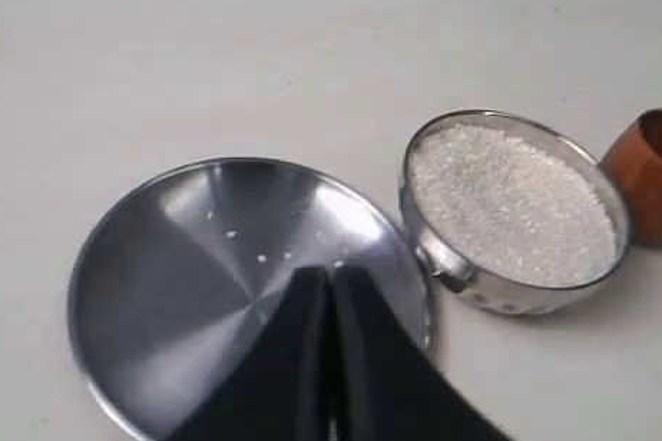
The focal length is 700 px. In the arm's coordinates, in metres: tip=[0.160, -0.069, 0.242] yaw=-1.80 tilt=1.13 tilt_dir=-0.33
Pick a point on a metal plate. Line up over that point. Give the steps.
Metal plate: pixel (179, 278)
Going straight down, the gripper lands: below the image
Error right in the image ≈ -0.028 m
Error up in the image ≈ 0.162 m
Image right, in the arm's axes = (cos(yaw), sin(yaw)) = (cos(-1.80), sin(-1.80)) = (-0.227, -0.974)
Image up, in the arm's axes = (-sin(yaw), cos(yaw)) = (0.974, -0.227)
Move = error right · image right + error up · image up = -0.028 · (-0.227, -0.974) + 0.162 · (0.974, -0.227) = (0.164, -0.010) m
New position = tip + move = (0.160, -0.069) + (0.164, -0.010) = (0.324, -0.079) m
Length of the move = √(0.164² + (-0.010)²) = 0.164 m
Lined up to begin with (within 0.02 m)? 0.164 ≥ 0.02, so no
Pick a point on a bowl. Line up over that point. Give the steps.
Bowl: pixel (495, 292)
Going straight down, the gripper lands: below the image
Error right in the image ≈ 0.143 m
Error up in the image ≈ 0.146 m
Image right, in the arm's axes = (cos(yaw), sin(yaw)) = (cos(-1.80), sin(-1.80)) = (-0.227, -0.974)
Image up, in the arm's axes = (-sin(yaw), cos(yaw)) = (0.974, -0.227)
Move = error right · image right + error up · image up = 0.143 · (-0.227, -0.974) + 0.146 · (0.974, -0.227) = (0.110, -0.172) m
New position = tip + move = (0.160, -0.069) + (0.110, -0.172) = (0.270, -0.241) m
Length of the move = √(0.110² + (-0.172)²) = 0.204 m
Lined up to begin with (within 0.02 m)? 0.204 ≥ 0.02, so no
